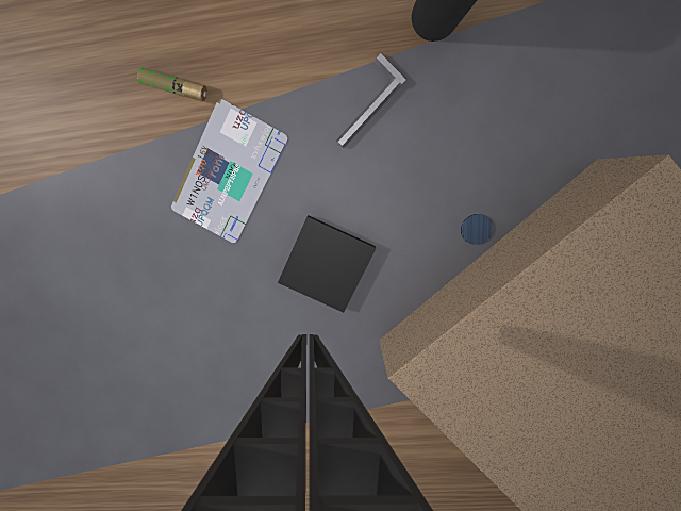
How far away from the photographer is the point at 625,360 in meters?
0.220

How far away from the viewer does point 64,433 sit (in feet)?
0.963

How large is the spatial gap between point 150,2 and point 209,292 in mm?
199

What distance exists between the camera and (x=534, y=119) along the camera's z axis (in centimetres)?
24.2

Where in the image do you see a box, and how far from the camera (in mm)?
[600,350], 219 mm

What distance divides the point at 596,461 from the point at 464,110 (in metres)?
0.236

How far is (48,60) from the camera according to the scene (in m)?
0.229

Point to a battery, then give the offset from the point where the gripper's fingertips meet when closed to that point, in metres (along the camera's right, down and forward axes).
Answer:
(171,84), offset (-0.098, -0.146, 0.088)

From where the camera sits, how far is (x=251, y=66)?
23.2 centimetres

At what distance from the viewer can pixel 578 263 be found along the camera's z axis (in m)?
0.207

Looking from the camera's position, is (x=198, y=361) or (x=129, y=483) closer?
(x=198, y=361)

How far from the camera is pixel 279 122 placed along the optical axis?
0.240 m

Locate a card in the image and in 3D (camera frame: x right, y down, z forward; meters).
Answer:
[228, 170], at (-0.080, -0.060, 0.245)

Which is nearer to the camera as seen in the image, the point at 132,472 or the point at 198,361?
the point at 198,361

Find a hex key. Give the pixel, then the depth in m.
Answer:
(378,100), 0.232 m

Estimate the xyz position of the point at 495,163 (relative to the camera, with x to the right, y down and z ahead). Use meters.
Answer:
(0.102, -0.062, 0.247)

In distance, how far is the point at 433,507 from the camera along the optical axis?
0.309 m

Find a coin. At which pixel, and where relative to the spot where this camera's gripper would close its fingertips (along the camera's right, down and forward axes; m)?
(477, 229), offset (0.106, -0.052, 0.120)

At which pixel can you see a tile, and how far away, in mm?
[326,264], 252 mm

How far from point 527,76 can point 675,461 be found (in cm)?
25.4

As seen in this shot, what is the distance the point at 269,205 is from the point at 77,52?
166mm

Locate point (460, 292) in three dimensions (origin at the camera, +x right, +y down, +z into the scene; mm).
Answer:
(77, 24, 241)
